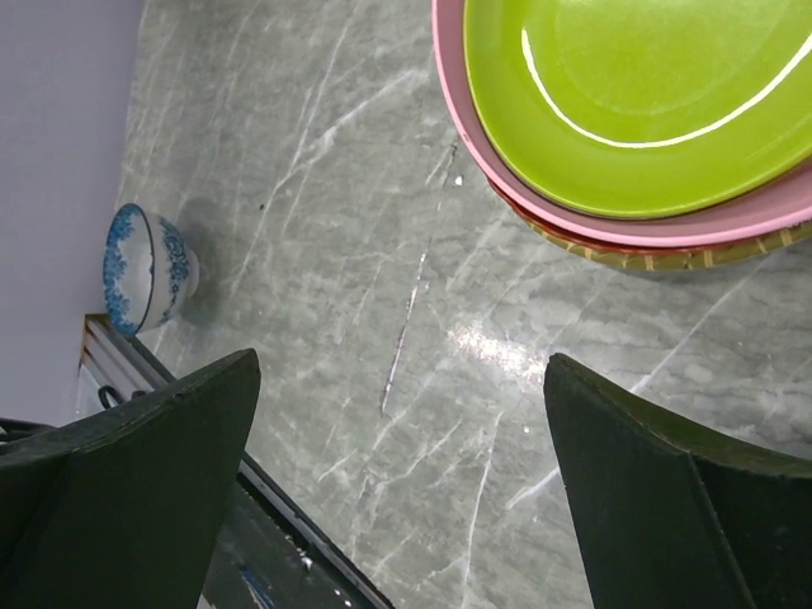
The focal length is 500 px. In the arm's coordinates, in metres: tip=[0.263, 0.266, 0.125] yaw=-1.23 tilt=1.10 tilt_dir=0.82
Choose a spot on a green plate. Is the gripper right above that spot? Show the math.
Green plate: pixel (632, 108)
Going straight down, the gripper lands at: (570, 348)
Error right in the image: about 0.045 m
Error up in the image: about 0.088 m
Image right, in the arm's axes = (cos(yaw), sin(yaw)) = (cos(-1.23), sin(-1.23)) = (0.334, -0.942)
Image up, in the arm's axes = (-sin(yaw), cos(yaw)) = (0.942, 0.334)
Move = error right * image right + error up * image up = 0.045 * (0.334, -0.942) + 0.088 * (0.942, 0.334) = (0.098, -0.013) m
Goal = tip + move = (0.263, 0.266) + (0.098, -0.013) = (0.361, 0.253) m
Length of the move = sqrt(0.098^2 + (-0.013)^2) = 0.099 m
Lined up (within 0.02 m)? 0.099 >= 0.02, so no
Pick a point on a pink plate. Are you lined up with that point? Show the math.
Pink plate: pixel (777, 206)
Going straight down, the gripper lands at: (570, 348)
Error right in the image: about 0.087 m
Error up in the image: about 0.047 m
Image right, in the arm's axes = (cos(yaw), sin(yaw)) = (cos(-1.23), sin(-1.23)) = (0.334, -0.942)
Image up, in the arm's axes = (-sin(yaw), cos(yaw)) = (0.942, 0.334)
Move = error right * image right + error up * image up = 0.087 * (0.334, -0.942) + 0.047 * (0.942, 0.334) = (0.073, -0.066) m
Goal = tip + move = (0.263, 0.266) + (0.073, -0.066) = (0.336, 0.200) m
Length of the move = sqrt(0.073^2 + (-0.066)^2) = 0.098 m
Lined up (within 0.02 m)? 0.098 >= 0.02, so no
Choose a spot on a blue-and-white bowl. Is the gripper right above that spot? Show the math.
Blue-and-white bowl: pixel (161, 253)
Going straight down, the gripper lands at: (570, 348)
Error right in the image: about -0.327 m
Error up in the image: about 0.067 m
Image right, in the arm's axes = (cos(yaw), sin(yaw)) = (cos(-1.23), sin(-1.23)) = (0.334, -0.942)
Image up, in the arm's axes = (-sin(yaw), cos(yaw)) = (0.942, 0.334)
Move = error right * image right + error up * image up = -0.327 * (0.334, -0.942) + 0.067 * (0.942, 0.334) = (-0.046, 0.330) m
Goal = tip + move = (0.263, 0.266) + (-0.046, 0.330) = (0.217, 0.596) m
Length of the move = sqrt((-0.046)^2 + 0.330^2) = 0.333 m
Lined up (within 0.02 m)? 0.333 >= 0.02, so no
